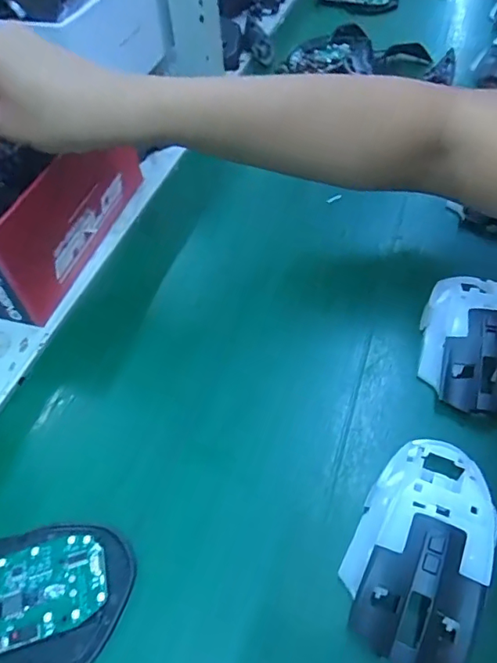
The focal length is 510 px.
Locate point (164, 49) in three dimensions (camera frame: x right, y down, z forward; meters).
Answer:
(-0.091, -0.311, 0.566)

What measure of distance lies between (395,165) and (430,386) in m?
0.150

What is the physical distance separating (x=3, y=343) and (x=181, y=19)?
14.93 inches

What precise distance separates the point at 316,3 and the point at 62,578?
788mm

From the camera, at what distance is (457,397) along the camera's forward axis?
31.0 centimetres

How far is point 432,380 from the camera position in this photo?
32.8cm

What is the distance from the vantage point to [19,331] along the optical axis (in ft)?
1.263

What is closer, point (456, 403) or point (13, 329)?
point (456, 403)

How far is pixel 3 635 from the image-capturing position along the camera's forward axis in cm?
25.4

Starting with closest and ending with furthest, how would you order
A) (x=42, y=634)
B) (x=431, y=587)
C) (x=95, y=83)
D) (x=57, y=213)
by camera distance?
1. (x=431, y=587)
2. (x=42, y=634)
3. (x=95, y=83)
4. (x=57, y=213)

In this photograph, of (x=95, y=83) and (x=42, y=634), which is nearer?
(x=42, y=634)

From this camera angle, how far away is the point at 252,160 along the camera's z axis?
35.2cm

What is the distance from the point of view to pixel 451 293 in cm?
34.2

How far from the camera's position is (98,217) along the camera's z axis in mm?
429

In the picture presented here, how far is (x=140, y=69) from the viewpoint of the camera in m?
0.591

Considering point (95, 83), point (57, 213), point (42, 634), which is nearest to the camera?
point (42, 634)

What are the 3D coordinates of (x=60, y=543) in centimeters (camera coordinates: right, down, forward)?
(-10.1, 11.5, 28.1)

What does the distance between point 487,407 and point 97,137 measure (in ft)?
0.957

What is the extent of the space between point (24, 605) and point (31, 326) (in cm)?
19.4

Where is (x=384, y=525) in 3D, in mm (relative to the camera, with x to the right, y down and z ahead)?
(69, 98, 255)

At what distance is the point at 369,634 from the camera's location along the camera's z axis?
23.9 cm

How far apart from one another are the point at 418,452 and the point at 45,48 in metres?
0.319
